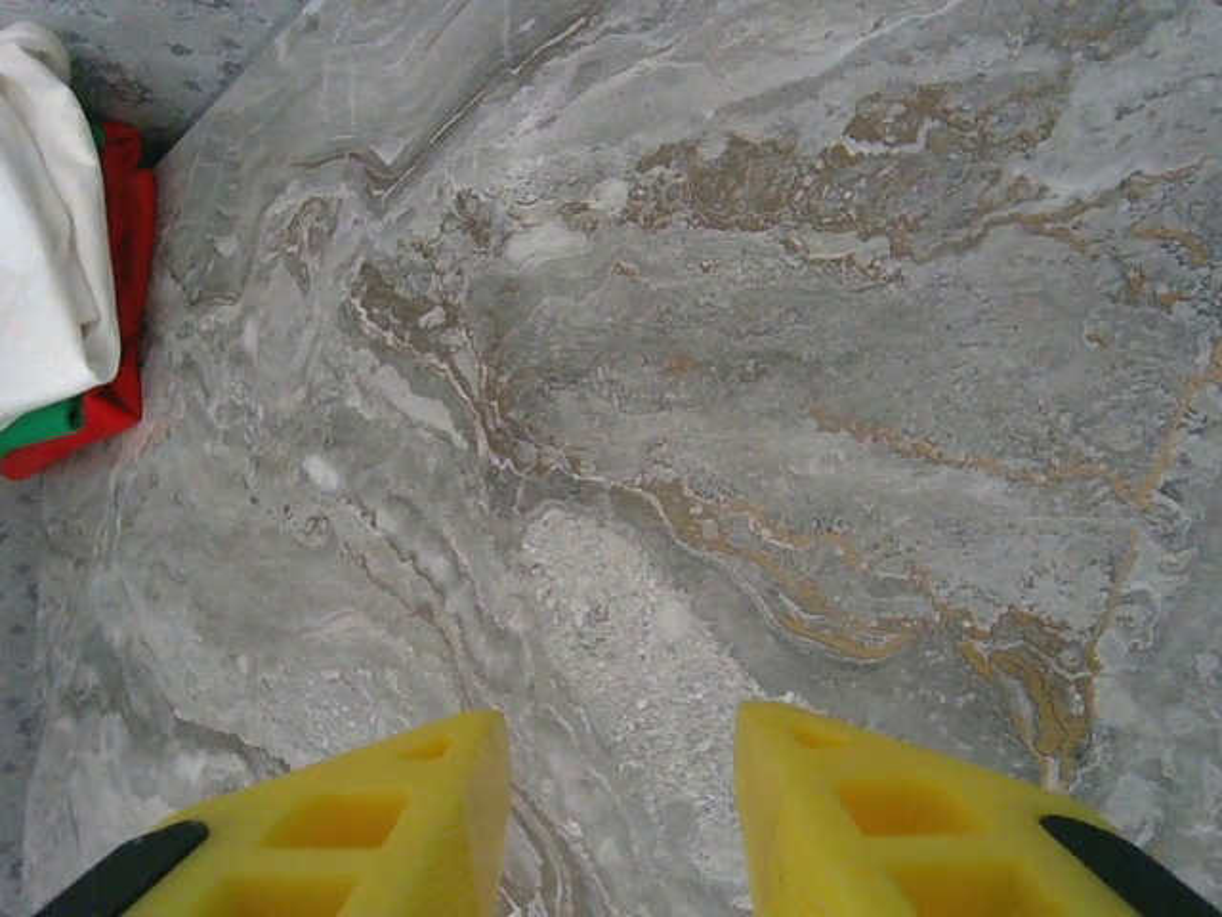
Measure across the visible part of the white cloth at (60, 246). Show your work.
True span ≈ 21.9 cm
Opposite edges: (60, 42), (60, 400)
Span in pixels = 400 - 42 = 358 px
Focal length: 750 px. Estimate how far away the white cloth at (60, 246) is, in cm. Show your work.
Distance = focal length * true span / span in pixels = 750 * 21.9 / 358 = 45.9 cm
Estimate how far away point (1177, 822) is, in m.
0.138
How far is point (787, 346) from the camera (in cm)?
19.7
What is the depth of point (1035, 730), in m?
0.154
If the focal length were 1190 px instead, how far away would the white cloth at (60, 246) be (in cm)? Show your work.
Distance = focal length * true span / span in pixels = 1190 * 21.9 / 358 = 72.8 cm
